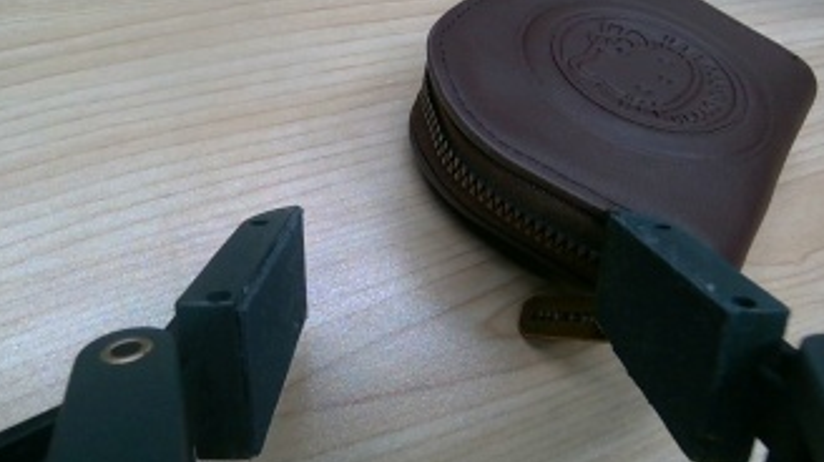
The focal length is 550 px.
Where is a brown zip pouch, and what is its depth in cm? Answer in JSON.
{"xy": [611, 101], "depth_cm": 12.8}
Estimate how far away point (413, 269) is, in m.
0.131
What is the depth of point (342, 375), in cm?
11.4
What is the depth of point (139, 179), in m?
0.134
